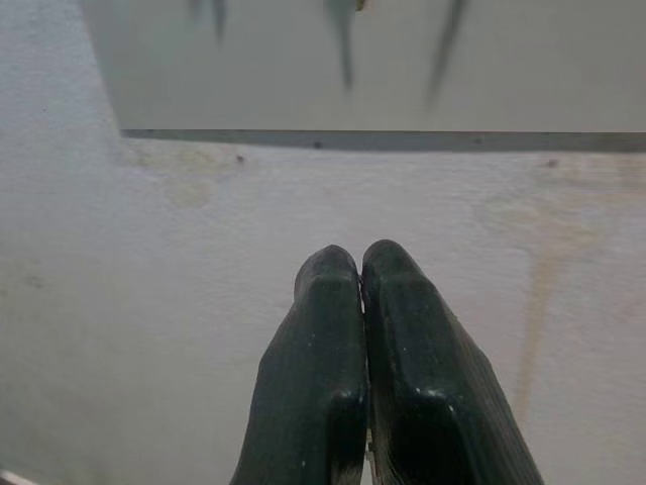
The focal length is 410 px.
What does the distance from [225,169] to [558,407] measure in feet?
0.810

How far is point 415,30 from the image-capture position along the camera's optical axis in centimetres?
17.2

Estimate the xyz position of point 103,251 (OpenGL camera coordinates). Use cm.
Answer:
(-18.2, -1.0, -33.9)

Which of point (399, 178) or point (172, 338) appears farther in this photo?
point (172, 338)

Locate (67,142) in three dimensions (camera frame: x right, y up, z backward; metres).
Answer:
(-0.184, 0.069, -0.293)

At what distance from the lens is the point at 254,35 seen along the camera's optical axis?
19.9cm

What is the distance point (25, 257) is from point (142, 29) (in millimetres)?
285

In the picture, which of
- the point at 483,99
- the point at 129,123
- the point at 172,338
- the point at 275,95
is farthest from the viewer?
the point at 172,338

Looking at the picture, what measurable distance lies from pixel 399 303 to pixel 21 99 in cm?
33.2

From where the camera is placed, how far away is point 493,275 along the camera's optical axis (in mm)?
219

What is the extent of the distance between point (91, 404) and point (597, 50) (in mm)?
593

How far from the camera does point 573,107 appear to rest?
0.166m

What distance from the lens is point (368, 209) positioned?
22.8 centimetres

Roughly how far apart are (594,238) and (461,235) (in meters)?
0.059

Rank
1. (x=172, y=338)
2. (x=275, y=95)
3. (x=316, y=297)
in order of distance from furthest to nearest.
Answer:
(x=172, y=338)
(x=275, y=95)
(x=316, y=297)

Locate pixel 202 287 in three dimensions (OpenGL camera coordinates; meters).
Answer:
(-0.092, -0.037, -0.314)

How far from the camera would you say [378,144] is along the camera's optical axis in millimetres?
206

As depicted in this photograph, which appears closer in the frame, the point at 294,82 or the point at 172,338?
the point at 294,82

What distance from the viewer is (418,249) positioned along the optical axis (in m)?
0.228

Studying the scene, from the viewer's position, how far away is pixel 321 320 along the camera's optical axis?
67 millimetres

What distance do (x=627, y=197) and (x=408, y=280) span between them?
6.21 inches

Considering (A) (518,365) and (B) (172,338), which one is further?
(B) (172,338)

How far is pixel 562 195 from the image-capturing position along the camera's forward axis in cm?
18.7
